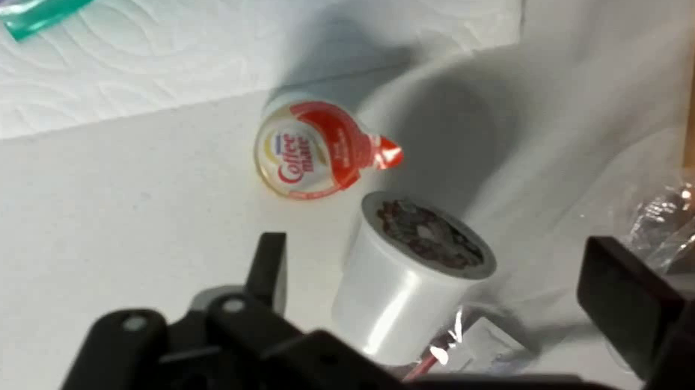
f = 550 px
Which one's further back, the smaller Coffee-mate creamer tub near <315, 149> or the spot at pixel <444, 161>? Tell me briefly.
The spot at pixel <444, 161>, by depth.

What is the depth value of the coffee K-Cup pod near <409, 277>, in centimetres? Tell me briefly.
I'd estimate 16.9 centimeters.

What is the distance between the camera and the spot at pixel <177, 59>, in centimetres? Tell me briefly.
Depth: 17.6 centimeters.

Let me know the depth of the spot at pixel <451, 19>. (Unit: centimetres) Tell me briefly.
Close to 18.7 centimeters.

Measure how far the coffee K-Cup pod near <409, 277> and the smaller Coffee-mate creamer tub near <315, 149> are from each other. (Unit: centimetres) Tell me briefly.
My estimate is 4.9 centimeters.

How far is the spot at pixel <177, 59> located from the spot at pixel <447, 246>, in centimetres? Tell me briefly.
My estimate is 10.8 centimeters.

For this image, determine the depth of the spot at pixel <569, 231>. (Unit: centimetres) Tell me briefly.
Maybe 22.6 centimeters.

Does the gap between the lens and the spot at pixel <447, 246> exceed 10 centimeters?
yes

